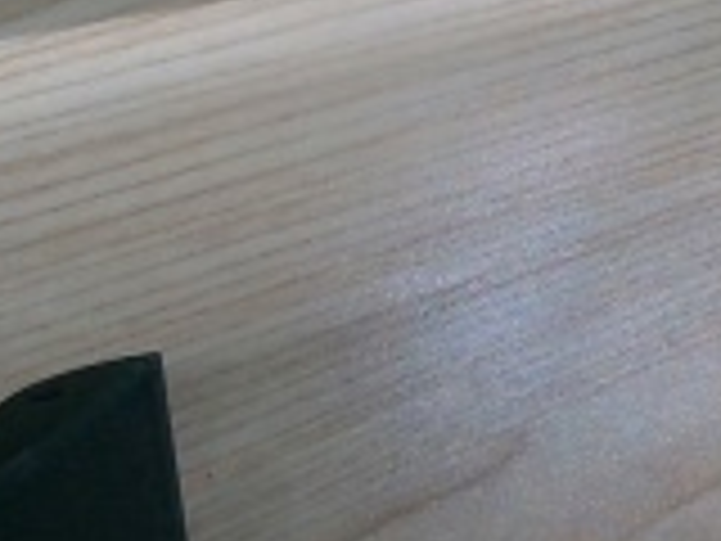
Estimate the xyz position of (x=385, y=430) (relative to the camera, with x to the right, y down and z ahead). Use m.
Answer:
(0.003, 0.020, 0.122)

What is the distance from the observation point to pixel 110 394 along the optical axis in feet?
0.27

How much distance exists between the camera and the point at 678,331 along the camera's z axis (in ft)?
0.45

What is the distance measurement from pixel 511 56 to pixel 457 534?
0.282 feet

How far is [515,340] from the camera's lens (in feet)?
0.43

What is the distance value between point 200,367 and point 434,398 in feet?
0.10

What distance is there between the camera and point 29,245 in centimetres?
13.2

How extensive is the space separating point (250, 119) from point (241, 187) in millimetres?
13

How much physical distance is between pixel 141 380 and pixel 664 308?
0.270ft

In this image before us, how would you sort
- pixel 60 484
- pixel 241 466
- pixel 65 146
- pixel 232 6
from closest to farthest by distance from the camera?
pixel 60 484
pixel 241 466
pixel 65 146
pixel 232 6

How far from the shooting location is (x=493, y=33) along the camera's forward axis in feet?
0.55

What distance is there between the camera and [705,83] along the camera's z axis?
0.558 feet

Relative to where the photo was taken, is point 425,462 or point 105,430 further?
point 425,462

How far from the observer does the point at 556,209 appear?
14.8 cm

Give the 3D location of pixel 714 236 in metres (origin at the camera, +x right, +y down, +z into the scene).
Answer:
(0.056, -0.006, 0.149)

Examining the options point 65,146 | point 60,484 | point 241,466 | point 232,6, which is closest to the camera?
point 60,484

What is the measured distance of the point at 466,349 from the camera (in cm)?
13.1

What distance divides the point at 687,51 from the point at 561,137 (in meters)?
0.04

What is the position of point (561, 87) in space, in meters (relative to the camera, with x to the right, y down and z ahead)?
(0.034, -0.031, 0.163)

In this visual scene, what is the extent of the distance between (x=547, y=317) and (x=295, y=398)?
3.7cm

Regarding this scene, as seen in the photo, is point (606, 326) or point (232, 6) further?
point (232, 6)

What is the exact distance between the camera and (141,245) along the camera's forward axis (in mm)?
134

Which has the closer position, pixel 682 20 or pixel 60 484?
pixel 60 484
